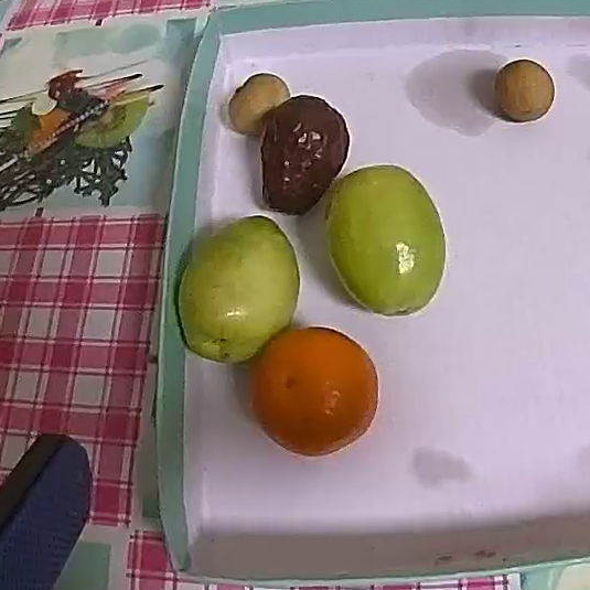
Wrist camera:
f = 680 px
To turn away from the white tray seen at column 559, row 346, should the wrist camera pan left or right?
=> Left.
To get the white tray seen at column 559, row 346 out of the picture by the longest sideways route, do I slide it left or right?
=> Left.
